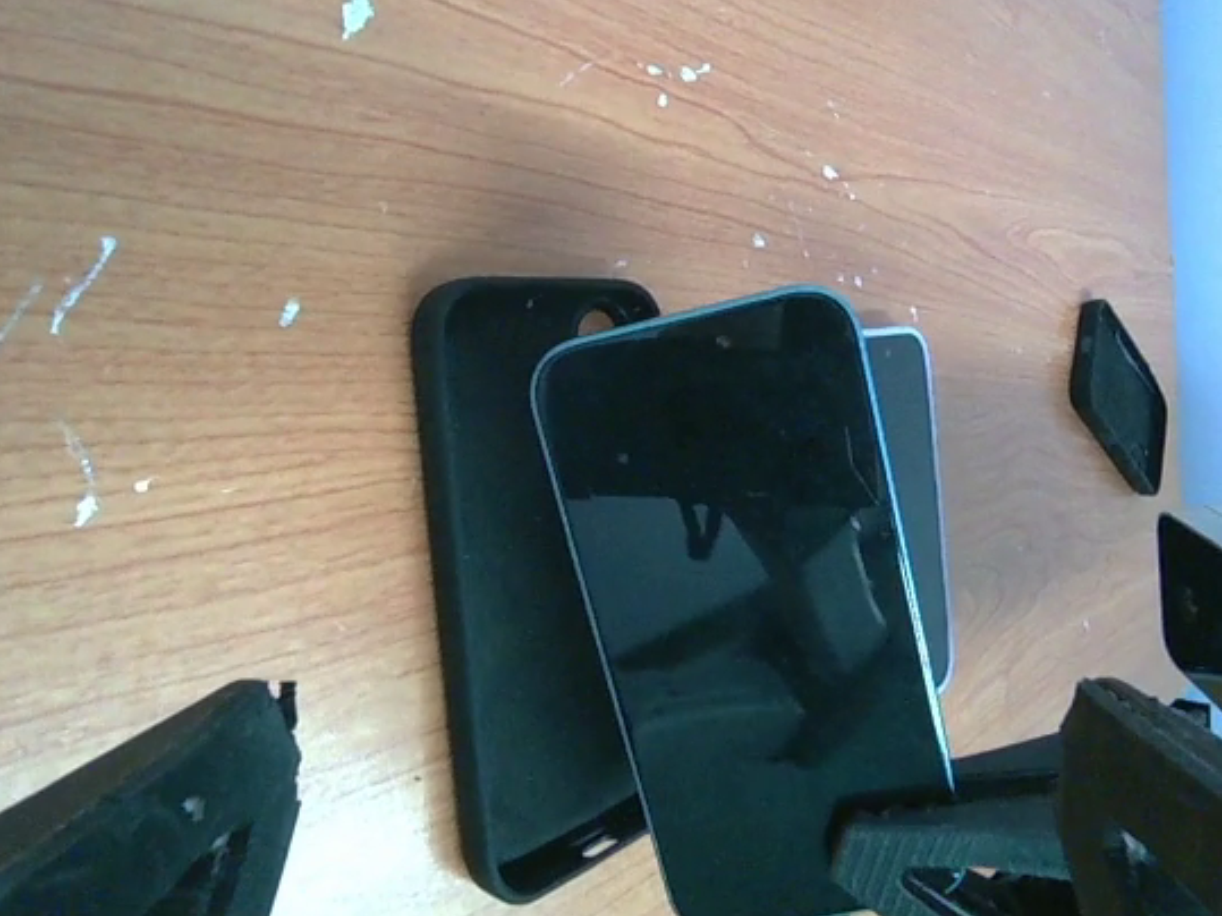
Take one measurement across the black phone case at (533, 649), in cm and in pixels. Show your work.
Real size ~ 15.3 cm
Opposite edges: (533, 280), (533, 898)
Size in the image = 898 - 280 = 618 px
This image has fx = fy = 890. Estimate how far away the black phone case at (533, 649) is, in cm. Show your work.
Distance from the camera = focal length * real size / size in the image = 890 * 15.3 / 618 = 22.0 cm
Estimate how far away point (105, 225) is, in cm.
16.1
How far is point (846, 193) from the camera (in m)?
0.347
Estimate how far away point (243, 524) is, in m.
0.178
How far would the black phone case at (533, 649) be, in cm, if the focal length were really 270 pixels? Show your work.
Distance from the camera = focal length * real size / size in the image = 270 * 15.3 / 618 = 6.7 cm
